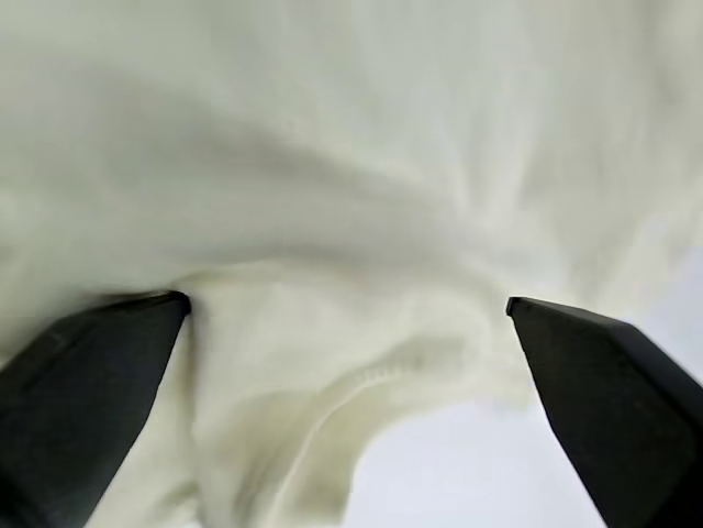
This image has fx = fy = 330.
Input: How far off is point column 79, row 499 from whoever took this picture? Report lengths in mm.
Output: 61 mm
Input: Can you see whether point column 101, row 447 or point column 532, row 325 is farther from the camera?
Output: point column 532, row 325
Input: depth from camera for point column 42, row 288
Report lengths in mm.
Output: 73 mm
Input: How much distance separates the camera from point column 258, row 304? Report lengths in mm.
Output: 95 mm
